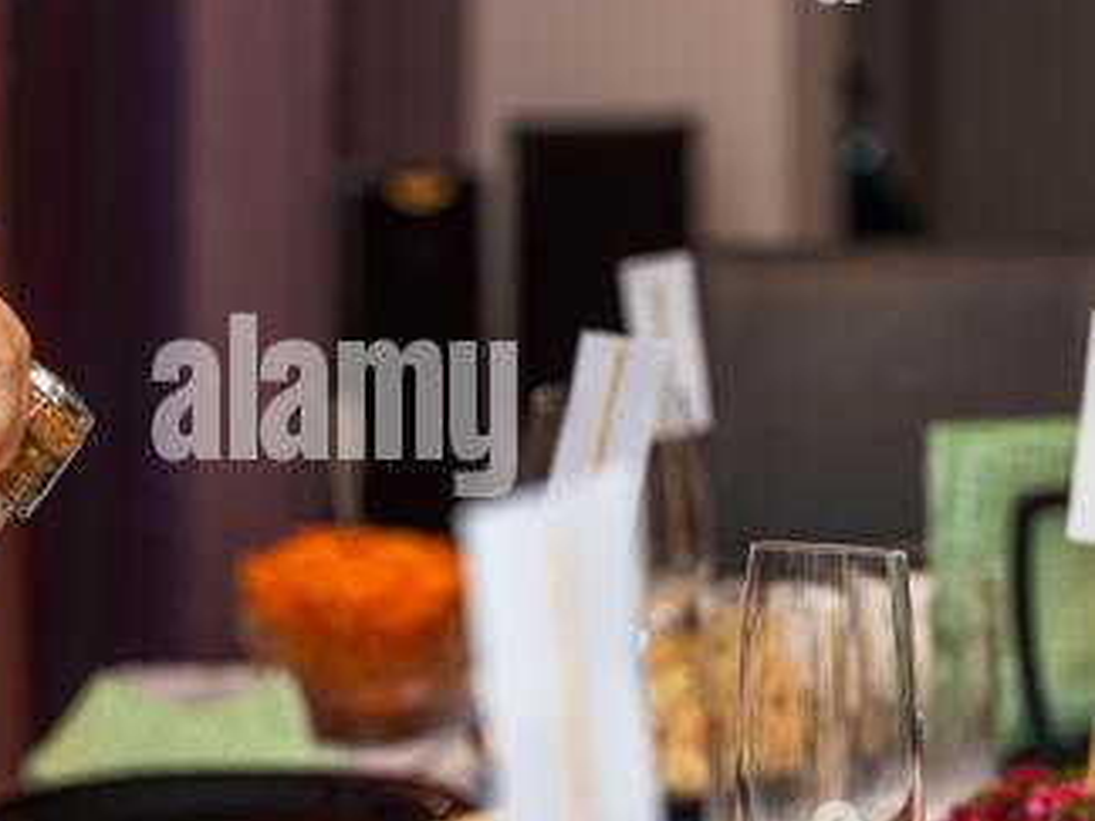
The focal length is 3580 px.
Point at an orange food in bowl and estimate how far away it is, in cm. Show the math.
Location: (363, 626)
Edge pixels: (258, 552), (464, 704)
Apparent size = √((464 − 258)² + (704 − 552)²) = 256 px
Actual size ≈ 14.4 cm
Distance = focal length × actual size / apparent size = 3580 × 14.4 / 256 = 201.4 cm
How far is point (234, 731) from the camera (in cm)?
207.3
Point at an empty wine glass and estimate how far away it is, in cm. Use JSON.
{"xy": [829, 734], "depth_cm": 127.7}
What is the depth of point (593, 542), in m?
0.913
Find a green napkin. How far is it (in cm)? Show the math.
Location: (174, 731)
Edge pixels: (35, 748), (312, 724)
Apparent size = √((312 − 35)² + (748 − 724)²) = 278 px
Actual size ≈ 16.2 cm
Distance = focal length × actual size / apparent size = 3580 × 16.2 / 278 = 208.6 cm
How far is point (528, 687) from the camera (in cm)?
90.9
